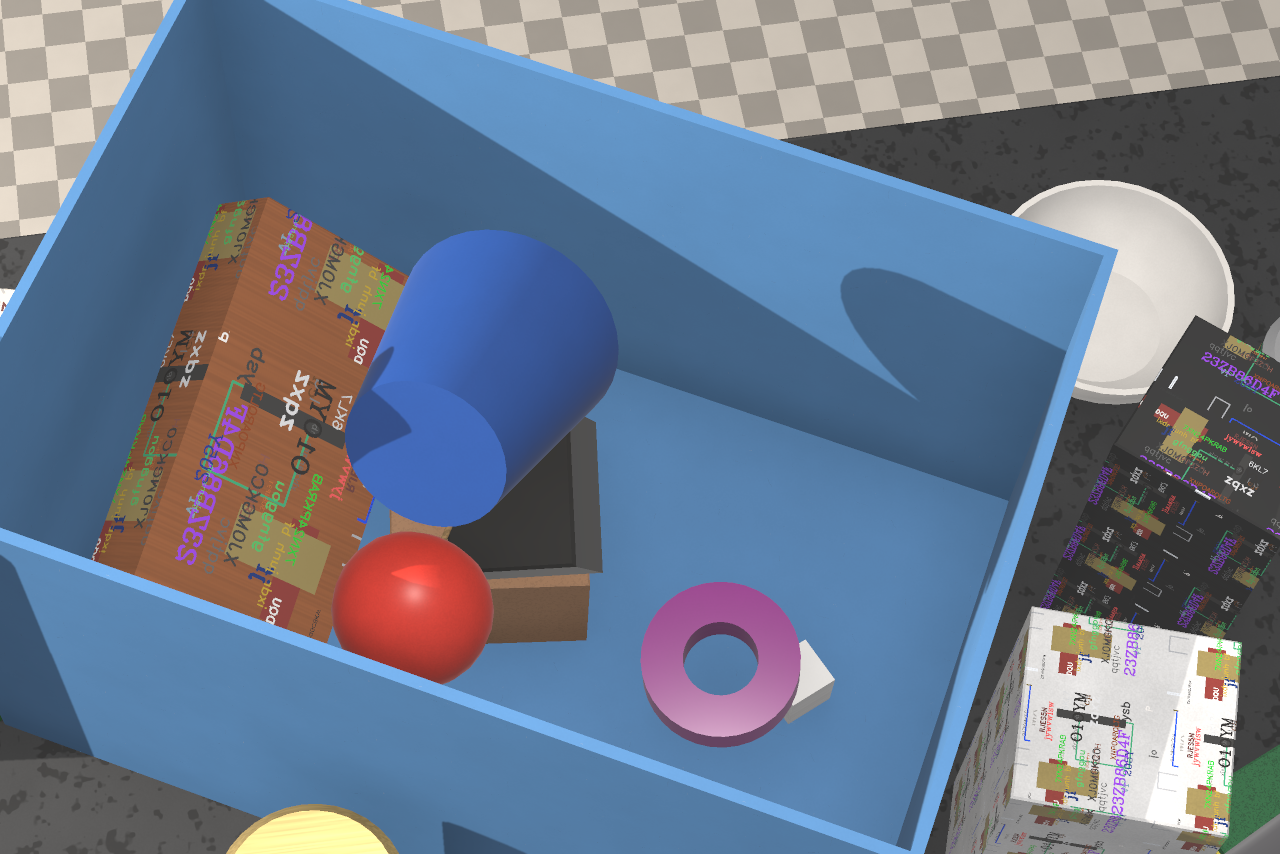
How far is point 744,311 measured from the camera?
1132mm

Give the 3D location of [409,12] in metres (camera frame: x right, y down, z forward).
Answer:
(-0.195, -0.351, 2.231)

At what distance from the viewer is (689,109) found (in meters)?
2.198

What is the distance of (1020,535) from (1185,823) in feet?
0.382

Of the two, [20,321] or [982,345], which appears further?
[982,345]

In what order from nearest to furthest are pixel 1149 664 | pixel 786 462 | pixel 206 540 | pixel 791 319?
1. pixel 1149 664
2. pixel 206 540
3. pixel 791 319
4. pixel 786 462

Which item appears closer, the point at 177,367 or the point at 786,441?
the point at 177,367

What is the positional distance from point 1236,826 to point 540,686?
0.301 meters

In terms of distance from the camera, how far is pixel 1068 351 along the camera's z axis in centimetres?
104.2

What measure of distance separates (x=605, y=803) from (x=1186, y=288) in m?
0.443

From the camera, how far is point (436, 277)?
38.80 inches

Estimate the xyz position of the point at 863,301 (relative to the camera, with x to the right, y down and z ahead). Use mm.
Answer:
(93, -52, 1091)

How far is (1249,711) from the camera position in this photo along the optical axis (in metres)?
1.156

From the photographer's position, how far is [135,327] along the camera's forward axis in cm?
111.0

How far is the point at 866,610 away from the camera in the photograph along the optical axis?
3.830ft

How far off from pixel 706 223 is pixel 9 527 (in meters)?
0.305

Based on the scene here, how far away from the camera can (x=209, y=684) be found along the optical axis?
986mm
